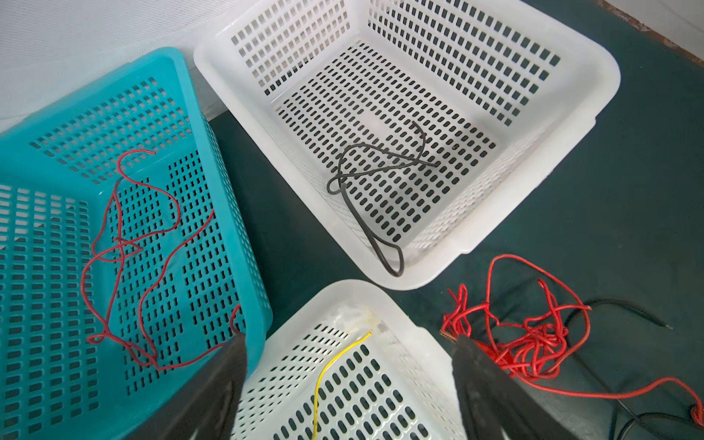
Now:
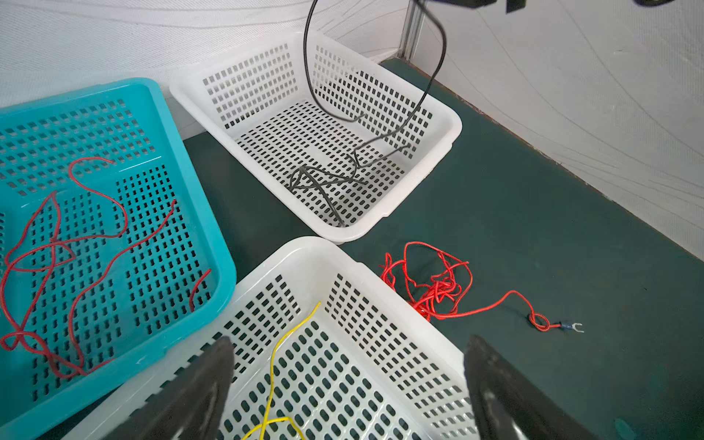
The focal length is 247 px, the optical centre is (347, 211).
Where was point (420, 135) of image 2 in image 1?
[529, 92]
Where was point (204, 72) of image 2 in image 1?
[231, 27]
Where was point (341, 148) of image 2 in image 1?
[406, 112]
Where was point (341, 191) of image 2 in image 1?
[403, 177]
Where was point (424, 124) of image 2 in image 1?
[540, 75]
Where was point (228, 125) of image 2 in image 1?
[268, 91]
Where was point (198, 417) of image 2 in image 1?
on the gripper
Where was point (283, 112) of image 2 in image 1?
[332, 62]
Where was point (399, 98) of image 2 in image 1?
[502, 31]
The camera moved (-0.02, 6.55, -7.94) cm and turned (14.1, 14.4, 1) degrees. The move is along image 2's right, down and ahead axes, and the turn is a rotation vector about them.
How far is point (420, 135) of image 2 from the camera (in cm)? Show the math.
Same point in image 1: (529, 92)
Lens distortion: small, but non-square pixels can throw off triangulation
Depth ≈ 39.2 cm
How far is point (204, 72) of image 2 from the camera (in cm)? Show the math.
Same point in image 1: (231, 27)
Lens distortion: small, but non-square pixels can throw off triangulation
Depth ≈ 36.6 cm
